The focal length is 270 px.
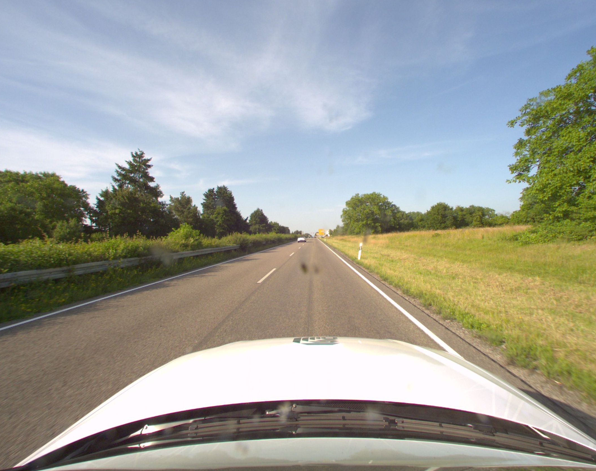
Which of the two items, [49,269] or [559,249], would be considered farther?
[559,249]

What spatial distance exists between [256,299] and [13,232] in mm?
29315

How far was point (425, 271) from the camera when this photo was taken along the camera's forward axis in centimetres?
1102

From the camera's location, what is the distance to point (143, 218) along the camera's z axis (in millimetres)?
38516

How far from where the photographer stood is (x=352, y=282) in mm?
8614

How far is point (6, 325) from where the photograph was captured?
5.24 meters

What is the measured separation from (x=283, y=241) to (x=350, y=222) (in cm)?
1570

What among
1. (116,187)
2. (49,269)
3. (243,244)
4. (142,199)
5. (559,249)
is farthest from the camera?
(142,199)

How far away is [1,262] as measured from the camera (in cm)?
651

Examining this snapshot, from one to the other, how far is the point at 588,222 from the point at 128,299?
732 inches

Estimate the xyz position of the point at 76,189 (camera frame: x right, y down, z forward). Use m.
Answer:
(-32.01, -6.58, 41.19)

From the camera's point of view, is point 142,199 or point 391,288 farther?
point 142,199

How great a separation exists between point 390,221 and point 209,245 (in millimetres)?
48101

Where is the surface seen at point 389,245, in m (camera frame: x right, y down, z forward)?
(9.34, 1.02, 27.20)

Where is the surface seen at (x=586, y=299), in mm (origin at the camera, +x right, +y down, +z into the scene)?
(6359, 1397, 5682)

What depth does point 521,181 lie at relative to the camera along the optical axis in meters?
18.4

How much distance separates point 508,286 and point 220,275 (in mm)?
9724

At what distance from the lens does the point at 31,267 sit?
270 inches

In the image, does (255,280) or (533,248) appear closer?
(255,280)

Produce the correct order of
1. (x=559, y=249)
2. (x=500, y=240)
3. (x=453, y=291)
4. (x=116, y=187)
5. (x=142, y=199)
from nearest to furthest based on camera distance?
(x=453, y=291) < (x=559, y=249) < (x=500, y=240) < (x=116, y=187) < (x=142, y=199)

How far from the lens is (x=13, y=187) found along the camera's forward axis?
3243 centimetres

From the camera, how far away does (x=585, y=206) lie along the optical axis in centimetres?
1280

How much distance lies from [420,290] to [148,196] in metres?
48.7
